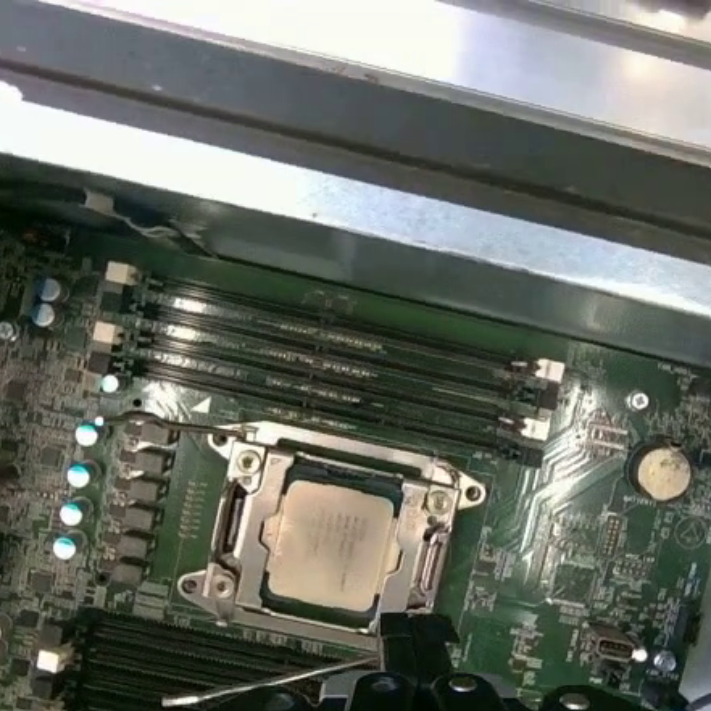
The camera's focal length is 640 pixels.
Does nudging the cpu toward the left edge of the picture mean closing in on the coin battery at (656, 468) sideways?
1. yes
2. no
2
If you cut the photo vertically between the coin battery at (656, 468) and the cpu, would the cpu be on the right-hand piece?
1. yes
2. no
2
